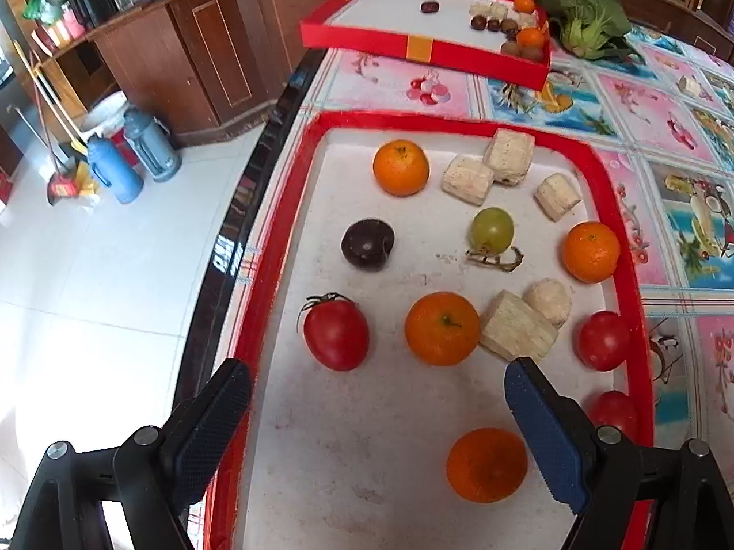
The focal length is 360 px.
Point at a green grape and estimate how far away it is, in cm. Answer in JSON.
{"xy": [492, 225], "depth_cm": 18.7}
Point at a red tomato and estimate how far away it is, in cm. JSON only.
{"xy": [335, 329], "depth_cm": 16.0}
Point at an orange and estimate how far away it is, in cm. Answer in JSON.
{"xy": [441, 324], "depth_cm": 15.3}
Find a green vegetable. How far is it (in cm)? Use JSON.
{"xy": [591, 17], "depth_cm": 28.5}
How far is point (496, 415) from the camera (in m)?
0.160
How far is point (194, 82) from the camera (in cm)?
114.2
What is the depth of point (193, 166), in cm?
137.8
